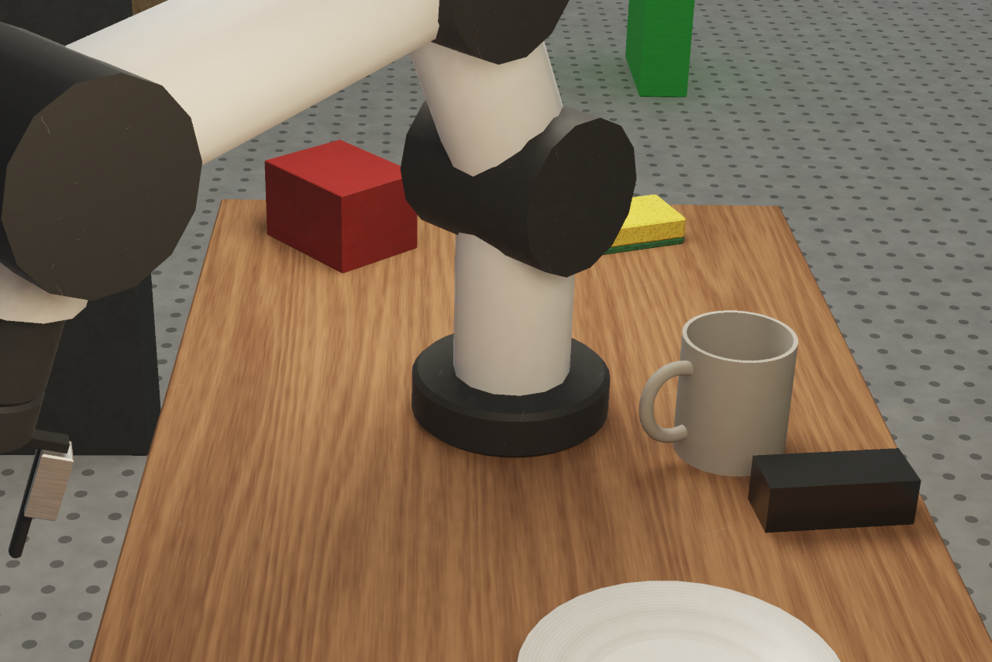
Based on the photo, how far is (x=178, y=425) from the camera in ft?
3.891

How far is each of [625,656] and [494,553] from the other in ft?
0.429

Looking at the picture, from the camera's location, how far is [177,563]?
1.036 meters

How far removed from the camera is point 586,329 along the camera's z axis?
134.1cm

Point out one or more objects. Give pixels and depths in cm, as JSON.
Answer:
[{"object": "block", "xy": [833, 490], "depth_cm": 107.7}]

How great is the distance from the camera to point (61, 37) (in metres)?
2.260

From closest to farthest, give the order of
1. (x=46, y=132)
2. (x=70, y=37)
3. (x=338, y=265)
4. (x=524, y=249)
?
1. (x=46, y=132)
2. (x=524, y=249)
3. (x=338, y=265)
4. (x=70, y=37)

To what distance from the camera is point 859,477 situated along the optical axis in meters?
1.085

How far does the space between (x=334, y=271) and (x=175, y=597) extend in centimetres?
47.3

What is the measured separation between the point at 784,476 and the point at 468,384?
234mm

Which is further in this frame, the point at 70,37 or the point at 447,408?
the point at 70,37

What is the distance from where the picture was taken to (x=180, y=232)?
81.4 centimetres

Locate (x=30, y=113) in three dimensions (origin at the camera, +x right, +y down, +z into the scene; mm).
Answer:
(-205, -96, 735)

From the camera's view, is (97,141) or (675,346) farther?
(675,346)

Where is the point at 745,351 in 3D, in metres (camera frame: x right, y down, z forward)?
(0.177, 0.015, 1.186)

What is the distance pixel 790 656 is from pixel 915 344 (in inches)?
83.12

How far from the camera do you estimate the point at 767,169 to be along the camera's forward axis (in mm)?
3729

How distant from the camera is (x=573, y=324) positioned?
1348 mm
